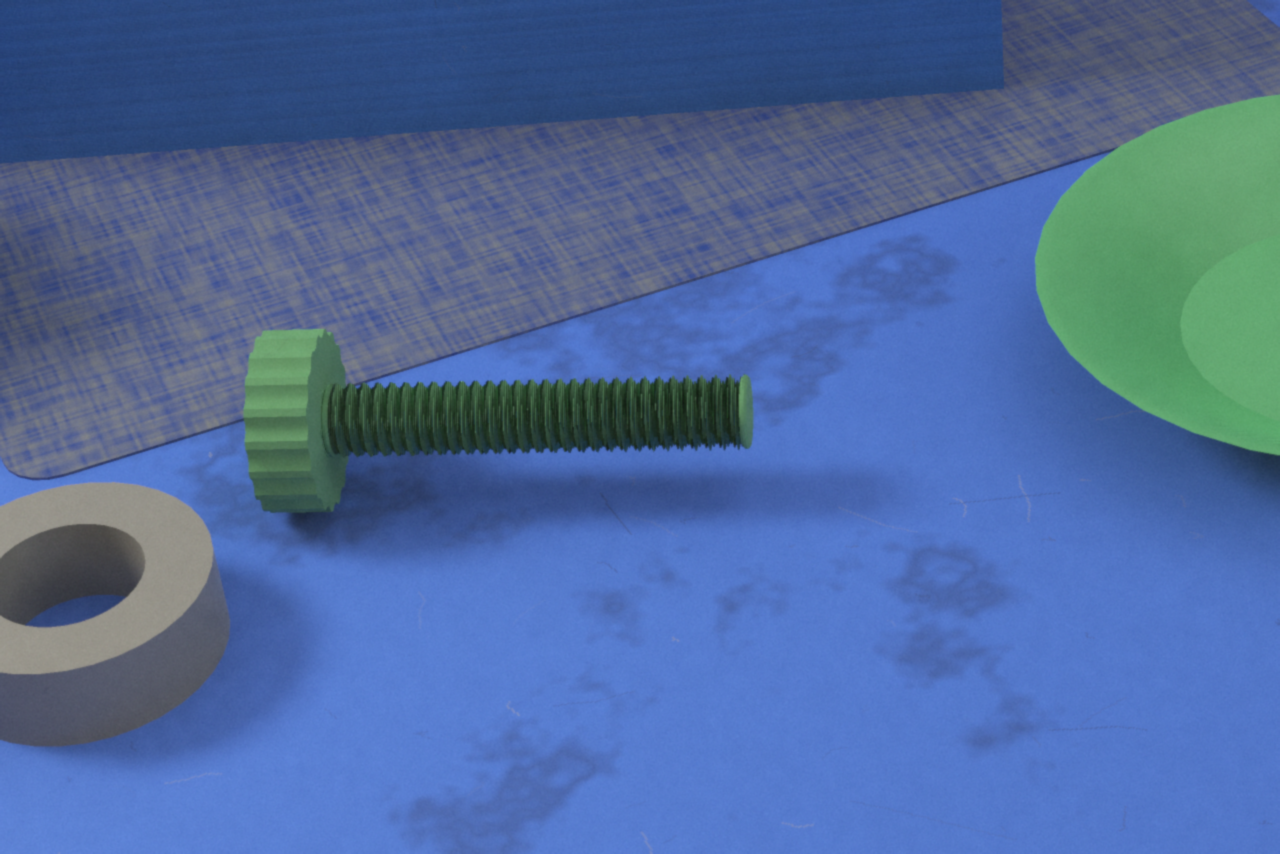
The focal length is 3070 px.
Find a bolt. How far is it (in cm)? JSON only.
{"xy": [344, 421], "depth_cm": 63.7}
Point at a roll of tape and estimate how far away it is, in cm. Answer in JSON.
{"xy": [120, 645], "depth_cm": 59.2}
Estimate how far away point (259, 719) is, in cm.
59.9
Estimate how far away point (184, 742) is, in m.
0.596
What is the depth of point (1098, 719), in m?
0.576
